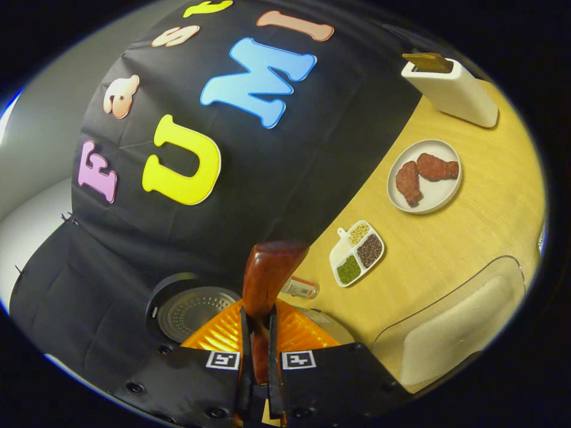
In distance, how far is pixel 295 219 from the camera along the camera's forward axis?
0.73m

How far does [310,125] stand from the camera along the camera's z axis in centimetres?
57.2

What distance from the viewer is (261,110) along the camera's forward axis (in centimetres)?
54.4

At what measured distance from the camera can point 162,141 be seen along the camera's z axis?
55.2cm

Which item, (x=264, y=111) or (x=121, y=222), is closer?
(x=264, y=111)

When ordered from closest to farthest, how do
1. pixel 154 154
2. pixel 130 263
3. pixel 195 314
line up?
pixel 195 314, pixel 154 154, pixel 130 263

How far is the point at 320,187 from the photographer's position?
0.67 m

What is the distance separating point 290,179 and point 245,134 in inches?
9.40

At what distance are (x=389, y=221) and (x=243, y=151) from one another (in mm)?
516

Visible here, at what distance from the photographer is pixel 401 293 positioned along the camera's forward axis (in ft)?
0.99

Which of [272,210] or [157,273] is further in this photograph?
[157,273]

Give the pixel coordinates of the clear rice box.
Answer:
(452, 333)

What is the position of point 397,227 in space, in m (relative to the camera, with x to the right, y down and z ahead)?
(0.281, 0.035, 0.410)

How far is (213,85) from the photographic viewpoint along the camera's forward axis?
484 mm

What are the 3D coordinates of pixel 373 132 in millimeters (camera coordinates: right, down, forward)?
(336, -335, 583)

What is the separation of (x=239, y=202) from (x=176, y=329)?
1.723 feet

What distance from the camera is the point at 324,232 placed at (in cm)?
73.4

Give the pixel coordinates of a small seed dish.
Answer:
[357,252]

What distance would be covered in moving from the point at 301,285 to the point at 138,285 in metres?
0.88
